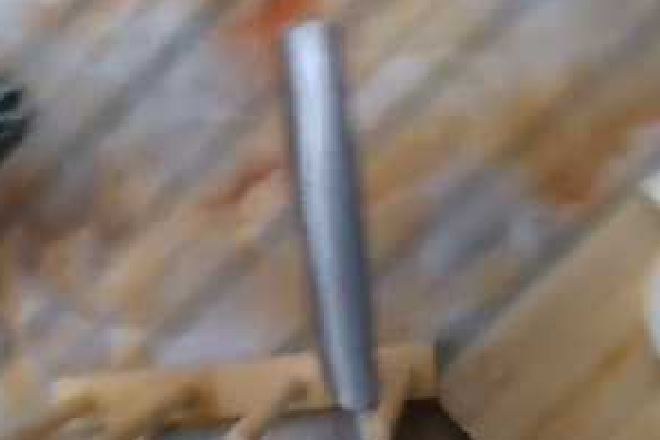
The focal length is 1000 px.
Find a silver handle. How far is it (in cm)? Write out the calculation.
Location: (321, 132)
Endpoints: (306, 22), (353, 412)
Size in pixels = sqrt((353 - 306)^2 + (412 - 22)^2) = 393 px
Actual size: about 11.8 cm
Distance from the camera = focal length * actual size / size in pixels = 1000 * 11.8 / 393 = 30.0 cm
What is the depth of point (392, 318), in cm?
39.9
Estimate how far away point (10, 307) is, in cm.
42.4
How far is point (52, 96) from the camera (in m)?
0.407
